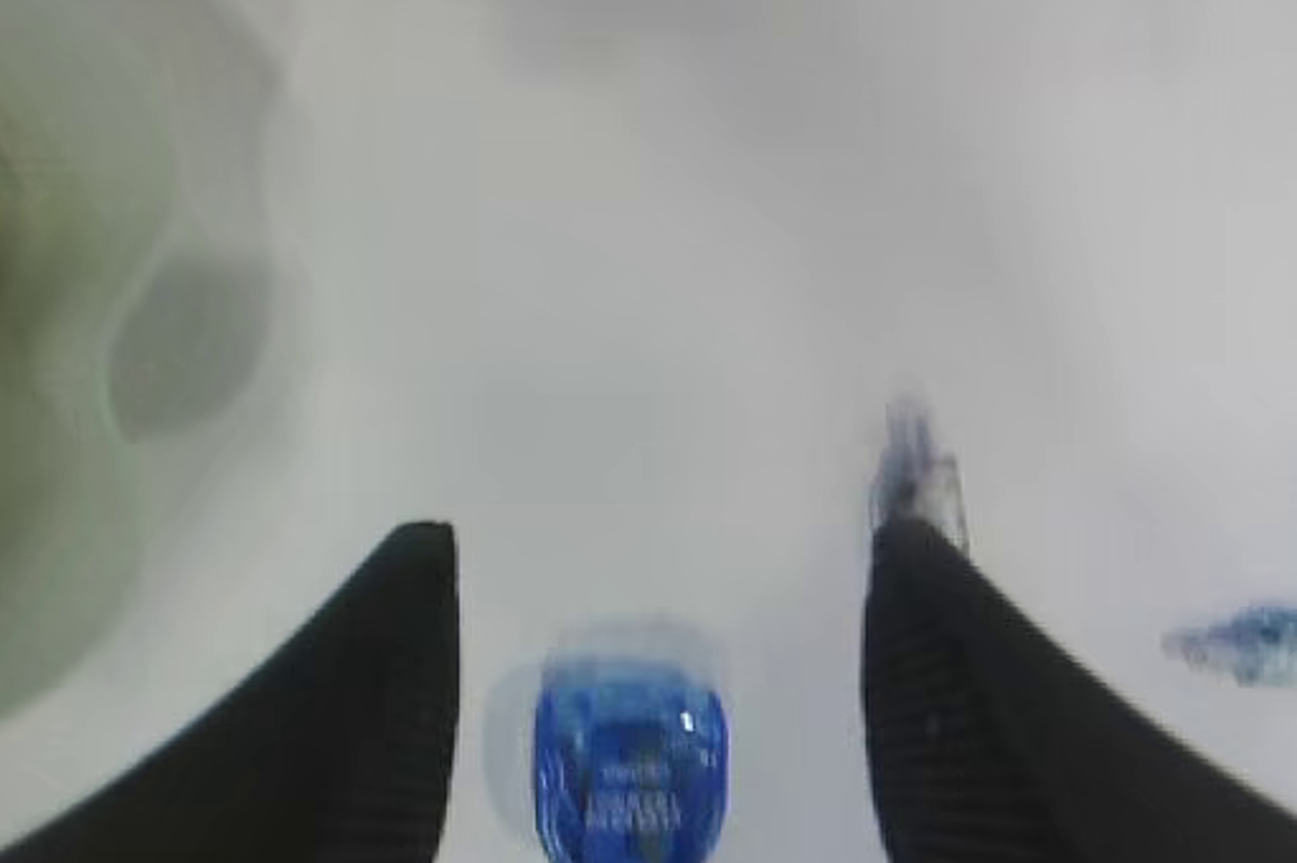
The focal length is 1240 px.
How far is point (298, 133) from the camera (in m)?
0.245
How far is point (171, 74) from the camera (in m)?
0.243
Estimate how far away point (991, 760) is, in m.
0.086
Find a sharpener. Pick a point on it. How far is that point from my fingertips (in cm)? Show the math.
Where the fingertips would meet: pixel (665, 609), depth ≈ 12.0 cm
Sharpener: pixel (635, 780), depth ≈ 22.6 cm
Ahead = object depth - fingertip depth = 22.6 - 12.0 = 10.6 cm
Right of the fingertips ≈ -0.3 cm
Down from the fingertips ≈ 5.8 cm
Straight-line distance = √(ahead² + right² + down²) = √(10.6² + (-0.3)² + 5.8²) = 12.1 cm
